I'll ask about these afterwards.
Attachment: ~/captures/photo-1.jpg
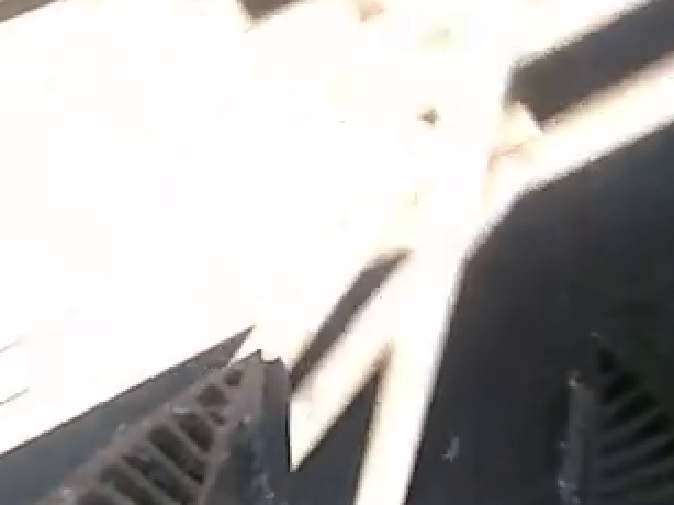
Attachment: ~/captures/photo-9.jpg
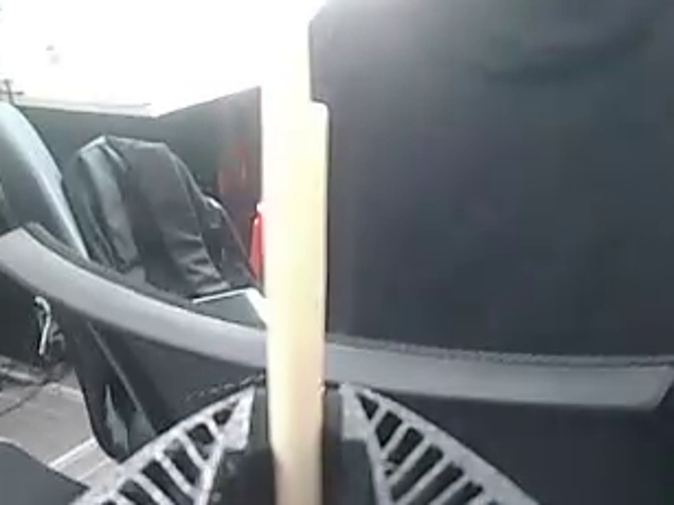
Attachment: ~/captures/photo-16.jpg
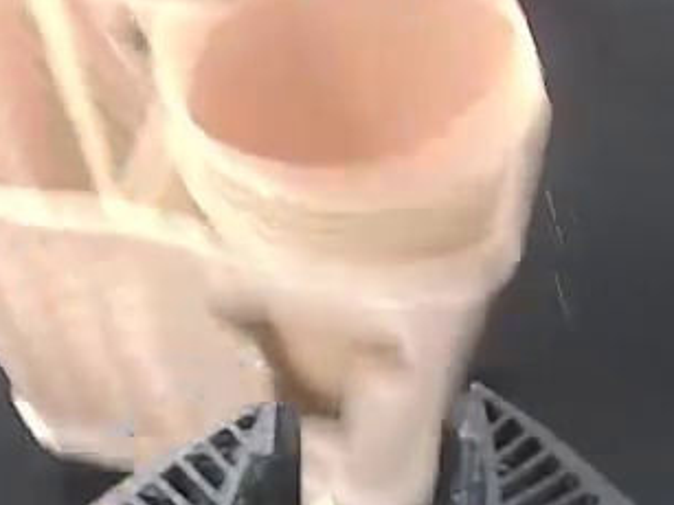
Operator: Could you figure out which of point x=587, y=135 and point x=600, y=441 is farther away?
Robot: point x=587, y=135
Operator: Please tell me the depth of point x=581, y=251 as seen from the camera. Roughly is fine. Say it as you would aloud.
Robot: thirty-eight centimetres
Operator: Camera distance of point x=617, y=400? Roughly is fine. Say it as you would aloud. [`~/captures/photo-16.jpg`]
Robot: thirty-four centimetres
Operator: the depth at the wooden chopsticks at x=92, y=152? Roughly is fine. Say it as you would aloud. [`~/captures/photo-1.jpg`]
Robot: twelve centimetres
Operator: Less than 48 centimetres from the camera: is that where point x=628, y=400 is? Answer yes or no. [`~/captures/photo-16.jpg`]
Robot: yes
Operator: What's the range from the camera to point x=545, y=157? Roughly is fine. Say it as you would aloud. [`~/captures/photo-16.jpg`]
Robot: forty centimetres
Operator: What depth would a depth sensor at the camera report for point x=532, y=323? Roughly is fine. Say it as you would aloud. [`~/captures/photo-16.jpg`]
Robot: thirty-six centimetres
